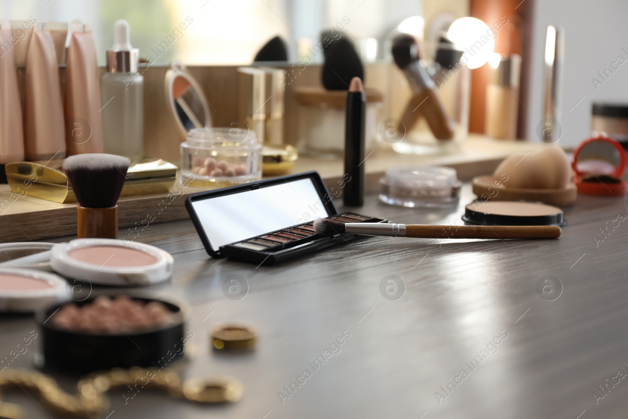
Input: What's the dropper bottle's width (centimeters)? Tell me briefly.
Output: About 3.1 cm.
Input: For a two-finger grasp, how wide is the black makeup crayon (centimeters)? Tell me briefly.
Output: 1.4 cm wide.
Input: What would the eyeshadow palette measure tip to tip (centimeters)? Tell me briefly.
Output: Approximately 12.2 cm.
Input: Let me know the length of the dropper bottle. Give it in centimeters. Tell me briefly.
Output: Somewhere around 10.2 cm.
